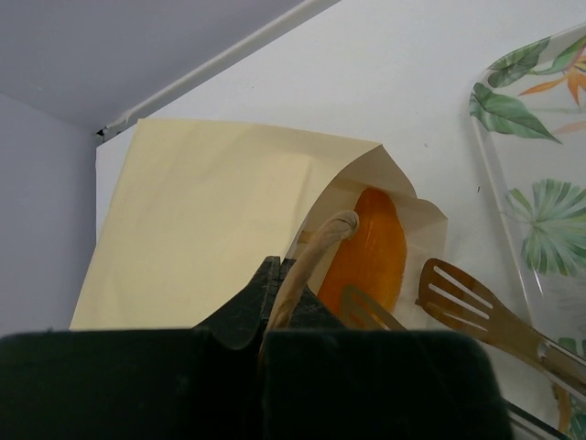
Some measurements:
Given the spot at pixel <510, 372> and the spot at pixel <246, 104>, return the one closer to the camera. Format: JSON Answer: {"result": "spot at pixel <510, 372>"}
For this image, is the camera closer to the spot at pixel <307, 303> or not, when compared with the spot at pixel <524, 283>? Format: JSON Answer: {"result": true}
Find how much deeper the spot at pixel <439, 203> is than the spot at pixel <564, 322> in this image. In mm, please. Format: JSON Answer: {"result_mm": 60}
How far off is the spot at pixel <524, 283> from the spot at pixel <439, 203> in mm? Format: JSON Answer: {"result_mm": 87}
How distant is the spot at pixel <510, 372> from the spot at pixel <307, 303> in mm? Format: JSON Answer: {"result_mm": 230}
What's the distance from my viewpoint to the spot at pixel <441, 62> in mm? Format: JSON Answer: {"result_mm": 327}
